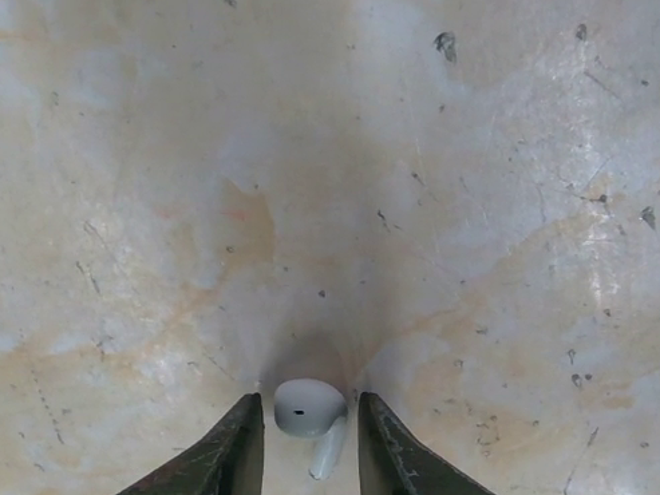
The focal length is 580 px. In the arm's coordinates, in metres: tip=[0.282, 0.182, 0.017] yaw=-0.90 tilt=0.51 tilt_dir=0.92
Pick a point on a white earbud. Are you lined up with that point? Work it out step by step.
White earbud: at (308, 400)
Spot straight below the gripper: (311, 403)
Offset right in the picture ≈ 0.000 m
Offset up in the picture ≈ 0.001 m
Picture right, in the arm's axes = (cos(yaw), sin(yaw)) = (cos(-0.90), sin(-0.90)) = (0.622, -0.783)
Picture up, in the arm's axes = (-sin(yaw), cos(yaw)) = (0.783, 0.622)
Move = offset right · picture right + offset up · picture up = 0.000 · (0.622, -0.783) + 0.001 · (0.783, 0.622) = (0.001, 0.001) m
New position = tip + move = (0.282, 0.182) + (0.001, 0.001) = (0.283, 0.183) m
Length of the move = √(0.001² + 0.001²) = 0.001 m
Lined up (within 0.02 m)? 0.001 < 0.02, so yes
